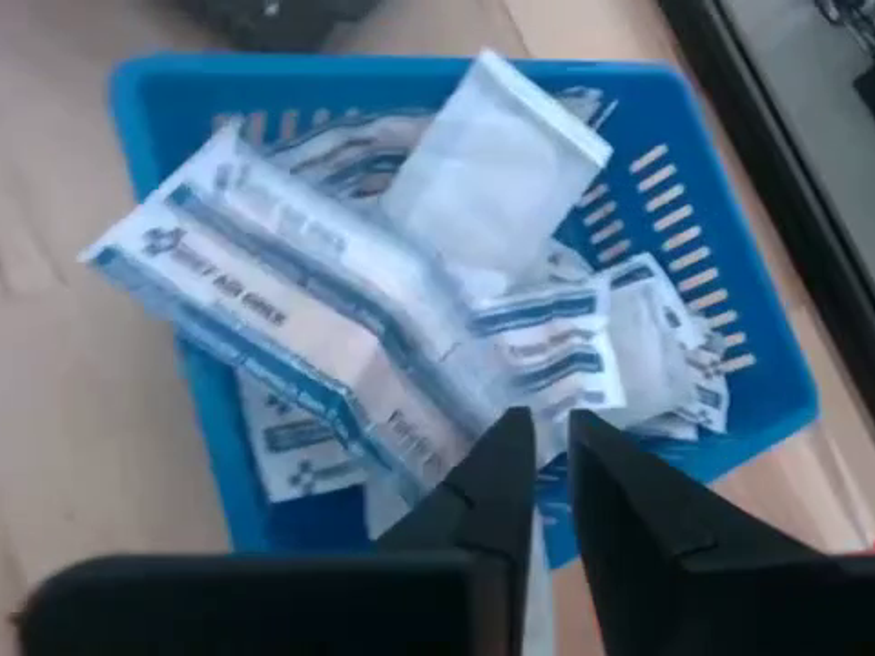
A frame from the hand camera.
1. Counting the small white packet at (504, 164) and the blue-striped packet at (281, 281), how many lie further left in the image than the blue-striped packet at (281, 281): one or none?
none
2. In normalised coordinates running from -1 at the left edge to +1 at the right edge, is the blue-striped packet at (281, 281)'s horizontal coordinate negative or positive?
negative
3. Suppose the wrist-camera picture is spun 180 degrees. Of the blue-striped packet at (281, 281) or the small white packet at (504, 164), which ends up closer to the image's top?
the blue-striped packet
